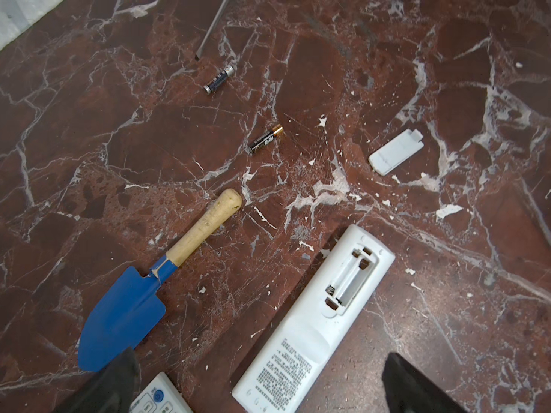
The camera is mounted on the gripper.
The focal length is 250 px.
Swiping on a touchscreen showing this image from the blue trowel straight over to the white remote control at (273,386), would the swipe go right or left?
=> right
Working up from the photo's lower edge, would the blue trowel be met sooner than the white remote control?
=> no
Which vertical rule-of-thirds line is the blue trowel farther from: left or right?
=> right
